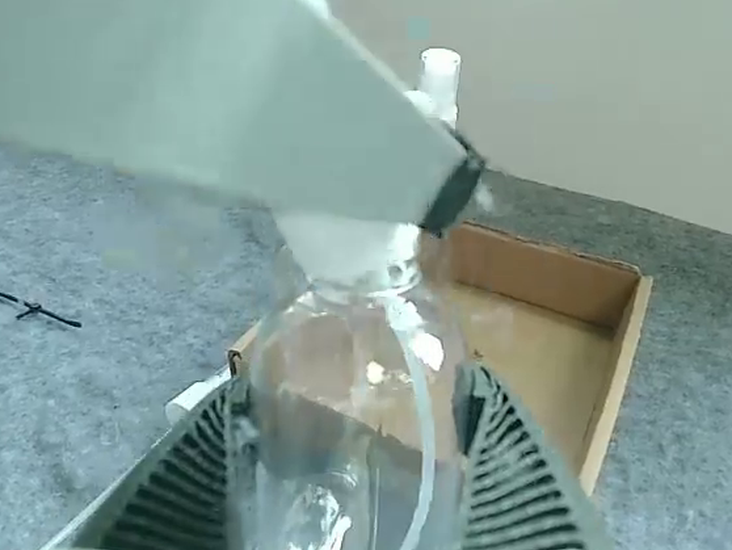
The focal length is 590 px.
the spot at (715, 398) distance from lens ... 29 centimeters.
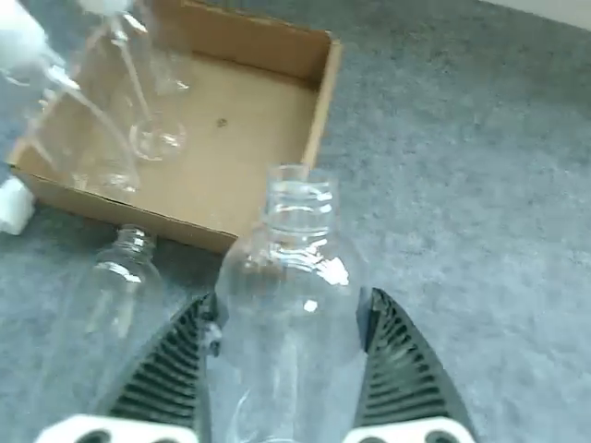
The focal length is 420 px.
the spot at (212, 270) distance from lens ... 24 centimeters.
